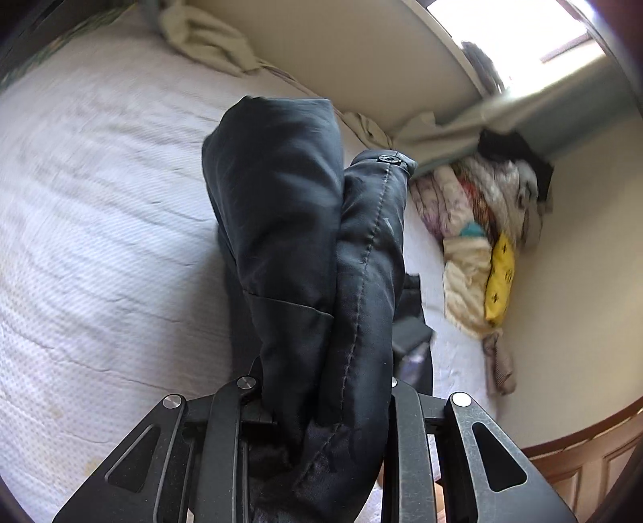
[request] Depth of the surface at 278,266 from the viewer (centimeters)? No need to be exact.
[reply] 9
[request] How much distance lies between the surface at 308,204 and the surface at 245,89, point to point (centimeters)? No need to be exact.
[reply] 60
[request] Of the two, the surface at 287,77 and the surface at 265,406, which one is farther back?
[reply] surface at 287,77
[request] How much extra depth does the surface at 120,373 have over the surface at 308,204 (centimeters)? No need to be exact.
[reply] 7
[request] What's farther from the viewpoint: the surface at 245,89 or the surface at 333,413?
[reply] surface at 245,89
[request] What's the 3D distance the surface at 278,266 to the surface at 120,373 (centimeters)? No need to be exact.
[reply] 21
[request] Q: distance between the surface at 333,413 and the surface at 265,406 (centimeters)? No need to be exact.
[reply] 2
